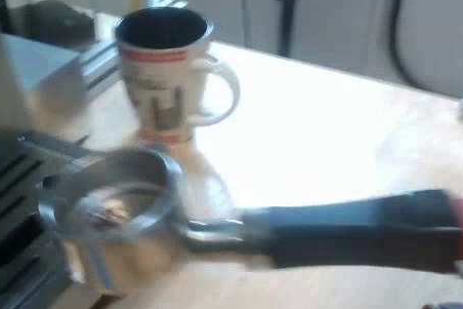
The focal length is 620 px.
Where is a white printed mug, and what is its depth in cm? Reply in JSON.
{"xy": [165, 60], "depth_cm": 47.9}
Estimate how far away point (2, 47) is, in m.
0.447
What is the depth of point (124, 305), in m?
0.418
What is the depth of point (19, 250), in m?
0.390
